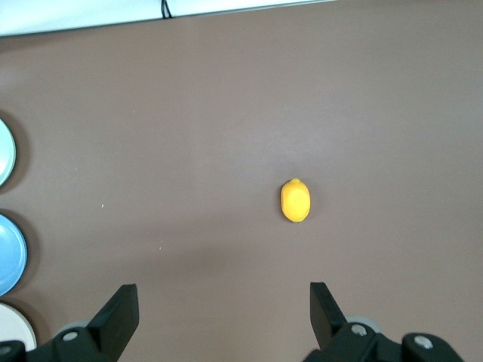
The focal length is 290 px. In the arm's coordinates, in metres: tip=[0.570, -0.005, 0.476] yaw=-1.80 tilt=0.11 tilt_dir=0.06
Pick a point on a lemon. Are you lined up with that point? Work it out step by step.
Lemon: pixel (296, 196)
Spot straight below the gripper: (243, 206)
Gap right in the image ≈ 0.108 m
Gap up in the image ≈ 0.024 m
Image right, in the arm's axes = (cos(yaw), sin(yaw)) = (cos(-1.80), sin(-1.80)) = (-0.227, -0.974)
Image up, in the arm's axes = (-sin(yaw), cos(yaw)) = (0.974, -0.227)
Move = gap right × image right + gap up × image up = 0.108 × (-0.227, -0.974) + 0.024 × (0.974, -0.227) = (-0.001, -0.111) m
Goal = tip + move = (0.570, -0.005) + (-0.001, -0.111) = (0.569, -0.116) m
Length of the move = √((-0.001)² + (-0.111)²) = 0.111 m
Lined up (within 0.02 m)? 0.111 ≥ 0.02, so no
